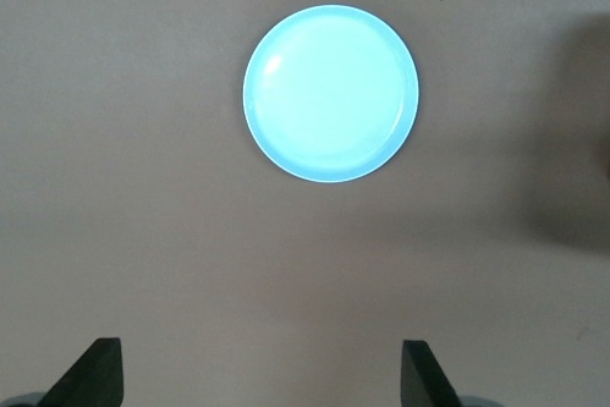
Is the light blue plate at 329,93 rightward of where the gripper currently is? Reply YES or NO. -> YES.
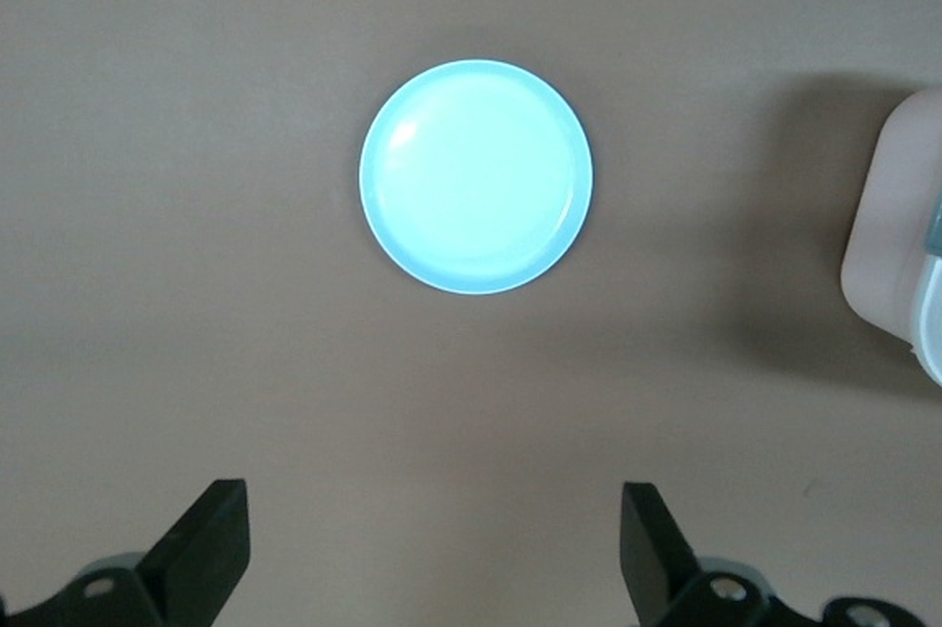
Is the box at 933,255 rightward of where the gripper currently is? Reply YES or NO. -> YES.
